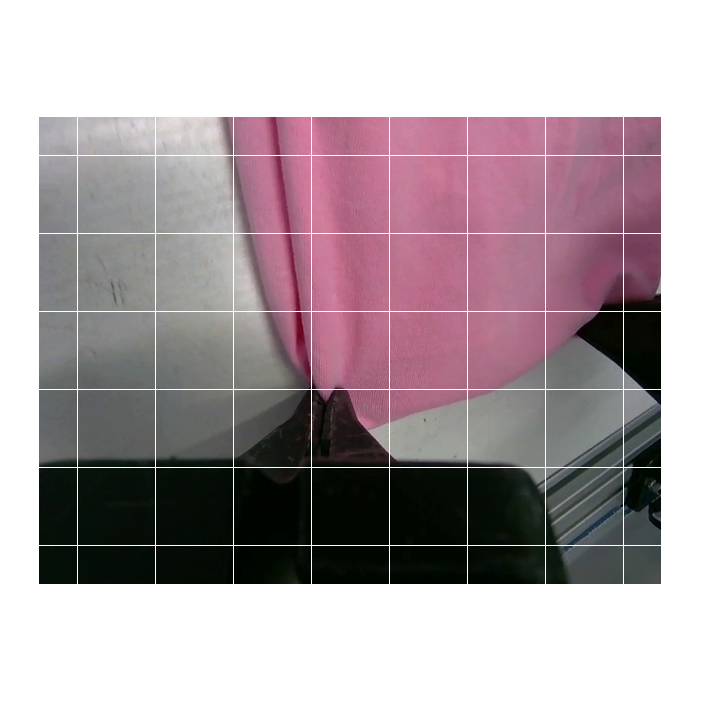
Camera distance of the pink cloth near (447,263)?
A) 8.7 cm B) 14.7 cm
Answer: B
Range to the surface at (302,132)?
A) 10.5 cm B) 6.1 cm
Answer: A
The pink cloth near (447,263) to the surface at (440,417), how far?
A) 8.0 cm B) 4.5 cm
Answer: A
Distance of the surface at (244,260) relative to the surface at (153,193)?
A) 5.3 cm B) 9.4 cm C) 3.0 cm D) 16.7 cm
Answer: C
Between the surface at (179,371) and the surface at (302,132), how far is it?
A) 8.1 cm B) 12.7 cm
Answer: A
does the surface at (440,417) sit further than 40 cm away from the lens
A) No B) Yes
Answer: A
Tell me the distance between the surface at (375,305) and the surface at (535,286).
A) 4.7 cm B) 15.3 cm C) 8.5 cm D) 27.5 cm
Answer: C
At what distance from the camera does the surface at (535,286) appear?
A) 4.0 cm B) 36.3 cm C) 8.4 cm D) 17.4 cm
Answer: D
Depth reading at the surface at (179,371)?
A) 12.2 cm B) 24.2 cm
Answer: A
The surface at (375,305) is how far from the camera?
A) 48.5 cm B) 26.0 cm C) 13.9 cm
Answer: C
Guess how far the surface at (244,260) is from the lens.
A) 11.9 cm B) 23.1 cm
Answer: A
